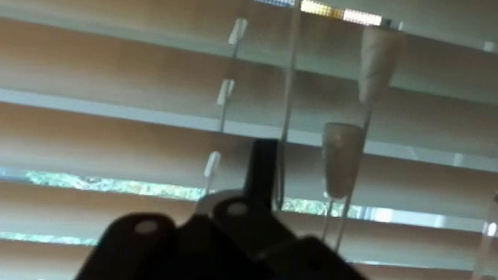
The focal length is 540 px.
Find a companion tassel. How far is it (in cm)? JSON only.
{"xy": [380, 61], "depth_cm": 16.8}
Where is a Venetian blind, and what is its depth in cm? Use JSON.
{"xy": [10, 36], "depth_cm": 14.3}
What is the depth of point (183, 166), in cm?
16.2
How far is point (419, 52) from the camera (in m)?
0.170
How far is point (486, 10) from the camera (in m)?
0.172
